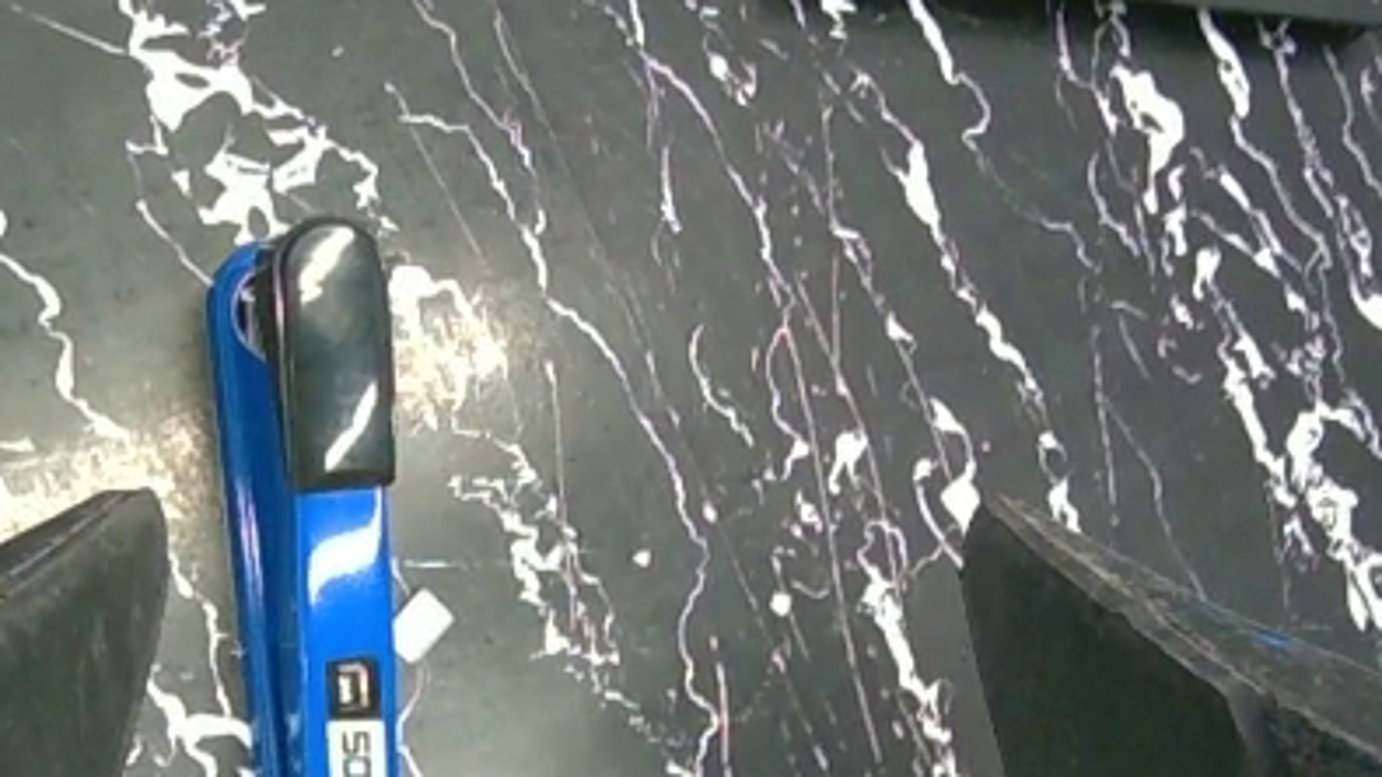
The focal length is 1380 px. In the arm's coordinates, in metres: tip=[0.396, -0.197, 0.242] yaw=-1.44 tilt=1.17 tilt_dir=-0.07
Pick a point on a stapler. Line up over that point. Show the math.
Stapler: pixel (299, 299)
Spot straight below the gripper: (187, 633)
Error right in the picture ≈ 0.009 m
Error up in the picture ≈ 0.073 m
Picture right, in the arm's axes = (cos(yaw), sin(yaw)) = (cos(-1.44), sin(-1.44)) = (0.130, -0.991)
Picture up, in the arm's axes = (-sin(yaw), cos(yaw)) = (0.991, 0.130)
Move = error right × picture right + error up × picture up = 0.009 × (0.130, -0.991) + 0.073 × (0.991, 0.130) = (0.074, 0.001) m
Target = tip + move = (0.396, -0.197) + (0.074, 0.001) = (0.470, -0.196) m
Length of the move = √(0.074² + 0.001²) = 0.074 m
Lined up to begin with (within 0.02 m)? 0.074 ≥ 0.02, so no
